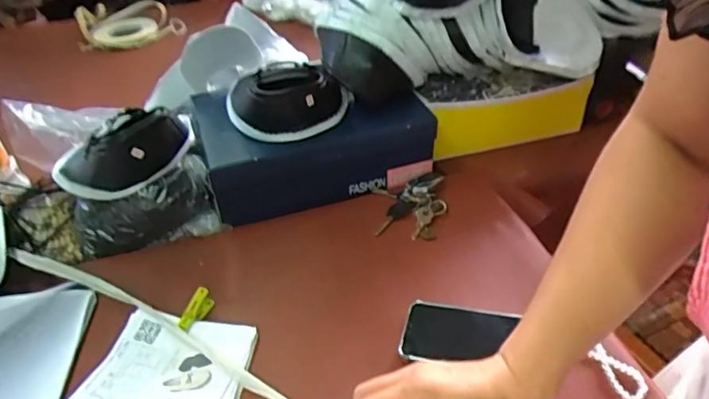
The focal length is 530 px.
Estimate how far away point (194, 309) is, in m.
0.607
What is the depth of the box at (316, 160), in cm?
80.9
